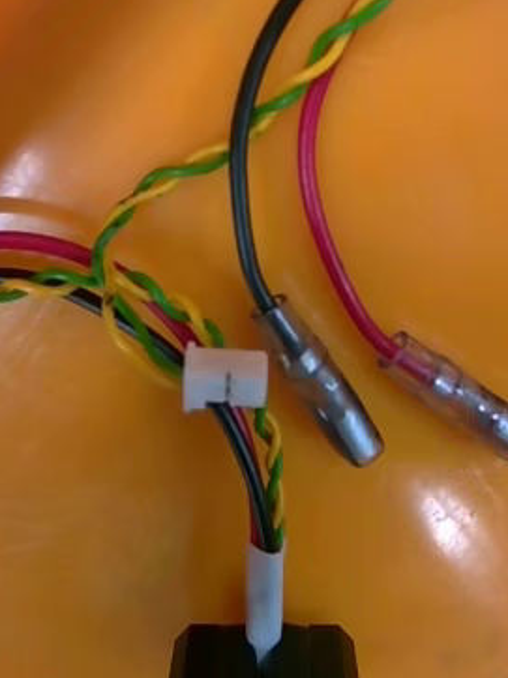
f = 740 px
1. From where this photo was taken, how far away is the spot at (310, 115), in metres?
Roughly 0.074 meters
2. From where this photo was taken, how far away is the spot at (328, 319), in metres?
Roughly 0.086 meters
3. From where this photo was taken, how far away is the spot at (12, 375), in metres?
Roughly 0.091 meters
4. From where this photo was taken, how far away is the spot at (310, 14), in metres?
Roughly 0.070 meters
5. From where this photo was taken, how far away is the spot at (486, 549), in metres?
Roughly 0.102 meters
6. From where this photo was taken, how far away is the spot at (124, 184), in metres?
Roughly 0.079 meters
